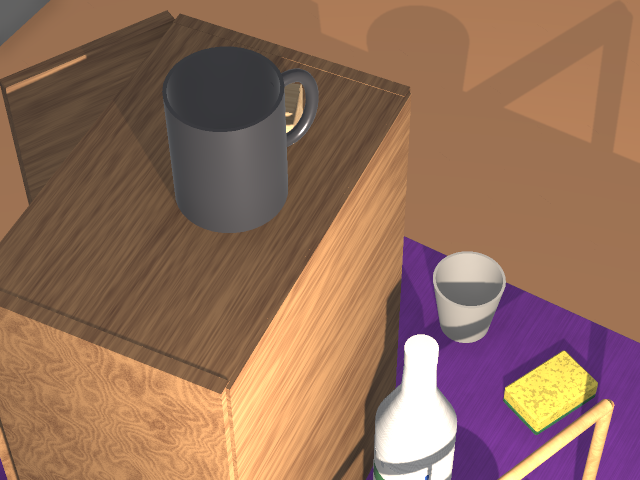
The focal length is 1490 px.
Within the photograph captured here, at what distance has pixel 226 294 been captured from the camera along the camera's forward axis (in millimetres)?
1085

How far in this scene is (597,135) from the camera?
8.876 feet

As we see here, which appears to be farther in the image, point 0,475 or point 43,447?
point 0,475

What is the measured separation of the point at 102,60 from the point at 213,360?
0.34 meters

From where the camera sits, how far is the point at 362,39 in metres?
2.88

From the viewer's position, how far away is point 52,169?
1318 millimetres

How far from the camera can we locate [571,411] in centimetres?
160.5

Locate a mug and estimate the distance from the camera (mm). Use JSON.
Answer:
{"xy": [237, 159], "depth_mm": 1061}

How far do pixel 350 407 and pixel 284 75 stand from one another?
40.4 centimetres

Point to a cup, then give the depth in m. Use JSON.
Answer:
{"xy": [467, 288], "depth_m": 1.683}

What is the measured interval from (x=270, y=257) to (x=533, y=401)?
1.869 feet

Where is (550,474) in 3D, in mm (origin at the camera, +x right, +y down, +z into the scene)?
(241, 245, 1559)

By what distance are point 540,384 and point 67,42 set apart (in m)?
1.56

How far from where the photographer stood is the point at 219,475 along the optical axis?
111.8 cm

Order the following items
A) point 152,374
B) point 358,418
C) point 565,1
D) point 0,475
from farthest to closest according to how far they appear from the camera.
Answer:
point 565,1 → point 0,475 → point 358,418 → point 152,374

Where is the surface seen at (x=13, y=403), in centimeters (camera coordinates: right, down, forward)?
(-24.4, 13.0, 118.7)

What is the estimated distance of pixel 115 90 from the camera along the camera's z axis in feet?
4.25

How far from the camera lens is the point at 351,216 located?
3.844 ft

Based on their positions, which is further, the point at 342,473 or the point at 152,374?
the point at 342,473
